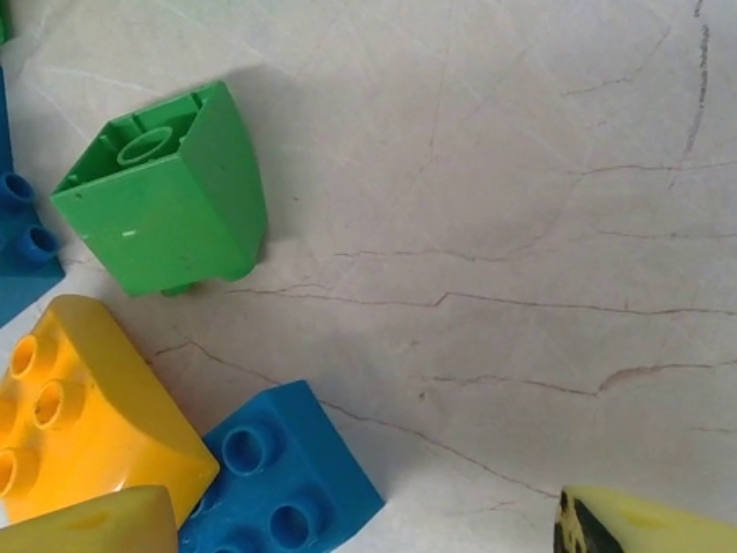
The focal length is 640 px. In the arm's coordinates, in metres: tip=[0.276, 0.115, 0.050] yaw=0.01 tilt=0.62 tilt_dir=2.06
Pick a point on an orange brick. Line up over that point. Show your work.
Orange brick: at (85, 423)
Spot straight below the gripper: (424, 464)
Gap right in the image ≈ -0.055 m
Gap up in the image ≈ 0.011 m
Image right, in the arm's axes = (cos(yaw), sin(yaw)) = (cos(0.01), sin(0.01)) = (1.000, 0.010)
Image up, in the arm's axes = (-sin(yaw), cos(yaw)) = (-0.010, 1.000)
Move = gap right × image right + gap up × image up = -0.055 × (1.000, 0.010) + 0.011 × (-0.010, 1.000) = (-0.055, 0.010) m
Goal = tip + move = (0.276, 0.115) + (-0.055, 0.010) = (0.221, 0.125) m
Length of the move = √((-0.055)² + 0.010²) = 0.056 m
Lined up before moving (within 0.02 m)? 0.056 ≥ 0.02, so no
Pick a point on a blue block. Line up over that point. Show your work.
Blue block: at (267, 513)
Spot straight below the gripper: (424, 464)
Gap right in the image ≈ -0.026 m
Gap up in the image ≈ -0.007 m
Image right, in the arm's axes = (cos(yaw), sin(yaw)) = (cos(0.01), sin(0.01)) = (1.000, 0.010)
Image up, in the arm's axes = (-sin(yaw), cos(yaw)) = (-0.010, 1.000)
Move = gap right × image right + gap up × image up = -0.026 × (1.000, 0.010) + (-0.007) × (-0.010, 1.000) = (-0.026, -0.007) m
Goal = tip + move = (0.276, 0.115) + (-0.026, -0.007) = (0.250, 0.108) m
Length of the move = √((-0.026)² + (-0.007)²) = 0.027 m
Lined up before moving (within 0.02 m)? 0.027 ≥ 0.02, so no
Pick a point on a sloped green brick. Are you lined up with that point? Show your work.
Sloped green brick: at (174, 195)
Spot straight below the gripper: (424, 464)
Gap right in the image ≈ -0.040 m
Gap up in the image ≈ 0.053 m
Image right, in the arm's axes = (cos(yaw), sin(yaw)) = (cos(0.01), sin(0.01)) = (1.000, 0.010)
Image up, in the arm's axes = (-sin(yaw), cos(yaw)) = (-0.010, 1.000)
Move = gap right × image right + gap up × image up = -0.040 × (1.000, 0.010) + 0.053 × (-0.010, 1.000) = (-0.041, 0.053) m
Goal = tip + move = (0.276, 0.115) + (-0.041, 0.053) = (0.235, 0.168) m
Length of the move = √((-0.041)² + 0.053²) = 0.067 m
Lined up (within 0.02 m)? 0.067 ≥ 0.02, so no
